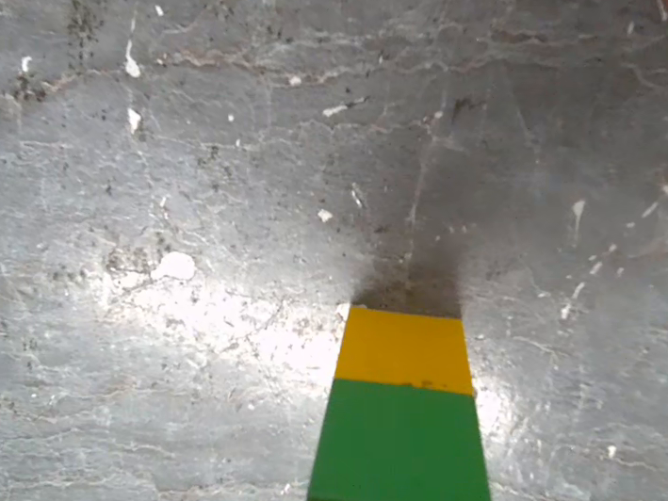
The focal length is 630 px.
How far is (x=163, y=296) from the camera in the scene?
18.4 cm

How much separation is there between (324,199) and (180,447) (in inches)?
3.48

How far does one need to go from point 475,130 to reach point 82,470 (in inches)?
6.17

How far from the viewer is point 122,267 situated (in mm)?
183

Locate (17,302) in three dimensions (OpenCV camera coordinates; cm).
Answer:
(-9.3, 1.5, 19.1)

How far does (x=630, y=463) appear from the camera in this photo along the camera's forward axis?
0.181m

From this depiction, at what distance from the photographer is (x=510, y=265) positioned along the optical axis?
168 mm

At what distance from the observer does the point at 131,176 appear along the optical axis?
0.574 feet

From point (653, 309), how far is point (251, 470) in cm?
12.6

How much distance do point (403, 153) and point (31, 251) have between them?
0.109 m

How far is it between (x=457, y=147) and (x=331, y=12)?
4.4 cm

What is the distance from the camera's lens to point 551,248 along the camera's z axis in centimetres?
16.5

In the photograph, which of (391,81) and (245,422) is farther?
(245,422)

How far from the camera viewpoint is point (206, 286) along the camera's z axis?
18.2 cm

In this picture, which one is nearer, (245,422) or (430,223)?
(430,223)

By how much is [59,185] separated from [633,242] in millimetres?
155

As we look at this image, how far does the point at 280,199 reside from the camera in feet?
0.562

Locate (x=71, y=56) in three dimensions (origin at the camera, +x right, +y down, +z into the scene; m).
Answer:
(-0.067, -0.046, 0.168)

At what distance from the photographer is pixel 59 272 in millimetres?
186

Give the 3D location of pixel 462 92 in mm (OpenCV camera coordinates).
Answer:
(32, -36, 157)
